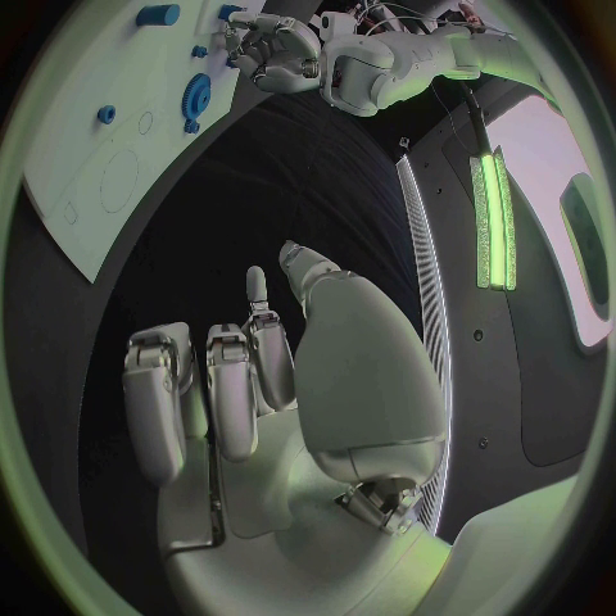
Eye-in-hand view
> How far are the spot at x=443, y=220 and the spot at x=429, y=193 from each other?
1. 0.27 meters
2. 0.42 meters
2
> How far are the spot at x=421, y=279 and the spot at x=427, y=321 from each other?
1. 0.17 meters
2. 1.01 meters
3. 0.31 meters
4. 0.56 meters
3
> How far are the spot at x=438, y=311 and the spot at x=177, y=148 from each other?
1. 2.48 meters
2. 1.66 meters
2
